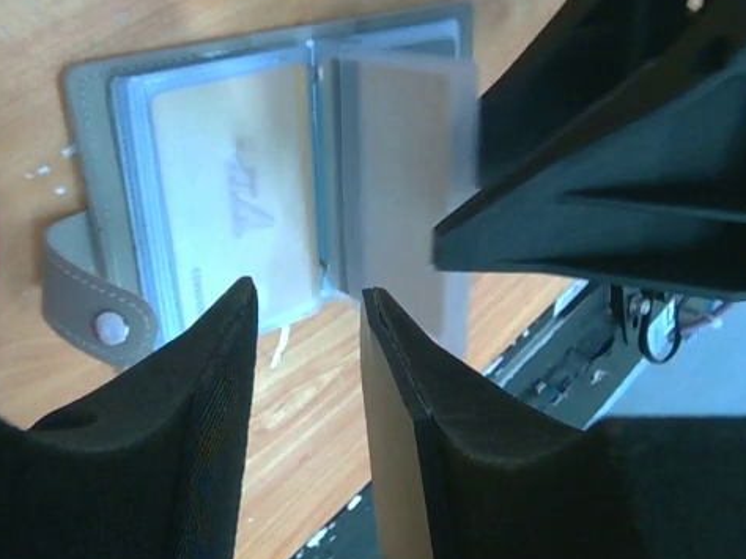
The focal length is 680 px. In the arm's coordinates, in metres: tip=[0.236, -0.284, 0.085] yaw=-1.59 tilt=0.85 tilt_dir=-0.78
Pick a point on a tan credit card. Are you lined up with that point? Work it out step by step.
Tan credit card: at (238, 180)
Where the gripper would land if it went straight down: (170, 215)
Offset right in the picture ~ 0.022 m
Offset up in the picture ~ 0.007 m
Picture right, in the arm's axes = (cos(yaw), sin(yaw)) = (cos(-1.59), sin(-1.59)) = (-0.019, -1.000)
Picture up, in the arm's axes = (-sin(yaw), cos(yaw)) = (1.000, -0.019)
Move = offset right * picture right + offset up * picture up = 0.022 * (-0.019, -1.000) + 0.007 * (1.000, -0.019) = (0.007, -0.022) m
Goal = tip + move = (0.236, -0.284) + (0.007, -0.022) = (0.243, -0.306) m
Length of the move = sqrt(0.007**2 + (-0.022)**2) = 0.023 m
Lined up (within 0.02 m)? 0.023 >= 0.02, so no
